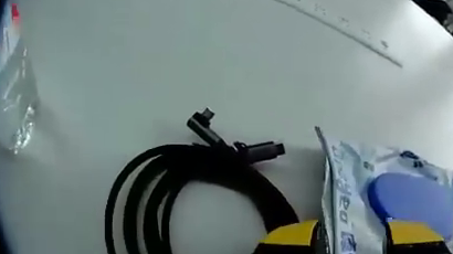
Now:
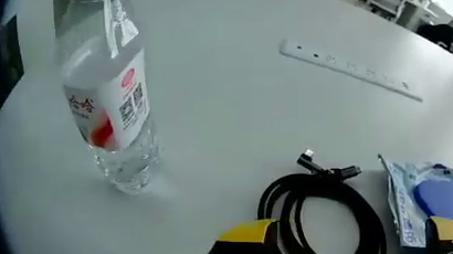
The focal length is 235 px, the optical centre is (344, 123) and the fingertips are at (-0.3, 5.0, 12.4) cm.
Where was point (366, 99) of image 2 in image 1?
[330, 52]
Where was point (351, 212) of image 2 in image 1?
[259, 213]
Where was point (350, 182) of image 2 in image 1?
[264, 167]
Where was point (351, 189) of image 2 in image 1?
[264, 178]
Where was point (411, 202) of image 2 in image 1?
[362, 206]
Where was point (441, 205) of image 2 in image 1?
[406, 212]
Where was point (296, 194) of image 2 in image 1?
[174, 178]
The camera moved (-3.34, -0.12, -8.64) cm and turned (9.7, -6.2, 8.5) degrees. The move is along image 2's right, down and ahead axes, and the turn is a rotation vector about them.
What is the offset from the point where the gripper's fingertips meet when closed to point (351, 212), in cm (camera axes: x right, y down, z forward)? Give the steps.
In image 1: (259, 213)
Lens distortion: large, but it has little effect on this depth
With the camera's turn undone = (259, 213) rotated by (-9.7, 6.2, -8.5) degrees = (299, 269)
Parallax in y = 269 - 212 = 57 px
Pixels from centre = 269 - 123 = 146 px
Depth = (focal length · move down - pixels from centre · move ahead) / parallax = (235 · (-0.12) - 146 · (-8.64)) / 57 = (-28.2 - (-1261.44)) / 57 = 1233.24 / 57 = 21.6 cm
Right of the camera ≈ 0.7 cm
Down from the camera ≈ 8.7 cm
Offset = (right, down, depth) - fingertips = (0.7, 8.7, 21.6) - (-0.3, 5.0, 12.4) = (1.0, 3.7, 9.2) cm
Is that point where the fingertips would close? no
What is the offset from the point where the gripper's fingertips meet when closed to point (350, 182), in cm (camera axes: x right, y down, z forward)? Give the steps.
In image 1: (264, 167)
Lens distortion: small
With the camera's turn undone = (264, 167) rotated by (-9.7, 6.2, -8.5) degrees = (299, 218)
Parallax in x = 299 - 350 = -51 px
Pixels from centre = 299 - 344 = -45 px
Depth = (focal length · move right - pixels from centre · move ahead) / parallax = (235 · (-3.34) - (-45) · (-8.64)) / (-51) = (-784.9 - 388.8) / (-51) = -1173.7 / (-51) = 23.0 cm
Right of the camera ≈ 0.6 cm
Down from the camera ≈ 5.9 cm
Offset = (right, down, depth) - fingertips = (0.6, 5.9, 23.0) - (-0.3, 5.0, 12.4) = (0.9, 0.9, 10.6) cm
Is that point where the fingertips would close? no
